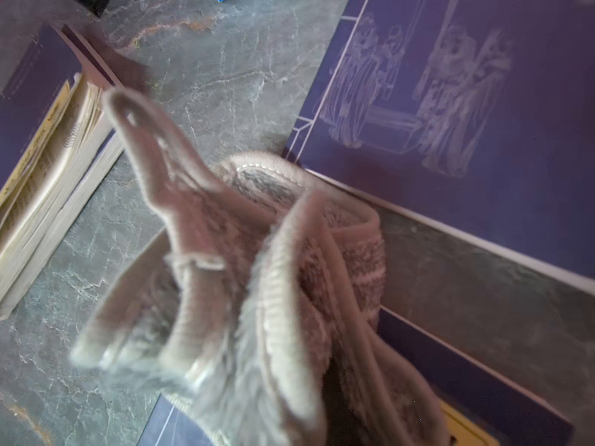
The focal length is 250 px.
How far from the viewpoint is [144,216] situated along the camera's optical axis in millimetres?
163

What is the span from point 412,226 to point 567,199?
1.81 inches

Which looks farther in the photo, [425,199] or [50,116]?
[50,116]

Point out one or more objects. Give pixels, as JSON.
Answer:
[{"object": "cloth", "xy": [260, 270]}]

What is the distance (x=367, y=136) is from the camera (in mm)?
107

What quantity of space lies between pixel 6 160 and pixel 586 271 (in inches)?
12.96

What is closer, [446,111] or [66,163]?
[446,111]

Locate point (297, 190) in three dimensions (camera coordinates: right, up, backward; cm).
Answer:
(0.0, 1.3, -10.8)

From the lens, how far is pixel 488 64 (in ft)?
0.291

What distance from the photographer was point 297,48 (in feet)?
0.455

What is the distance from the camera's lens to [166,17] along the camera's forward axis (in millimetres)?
186

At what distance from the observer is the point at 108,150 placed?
0.568 ft

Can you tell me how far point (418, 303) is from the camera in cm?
10.0

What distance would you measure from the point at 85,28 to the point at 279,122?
0.755ft

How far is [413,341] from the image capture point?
0.297 ft

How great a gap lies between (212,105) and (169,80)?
47 mm

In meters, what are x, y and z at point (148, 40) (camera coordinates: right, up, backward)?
(-0.112, 0.129, -0.190)

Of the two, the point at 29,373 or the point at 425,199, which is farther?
the point at 29,373
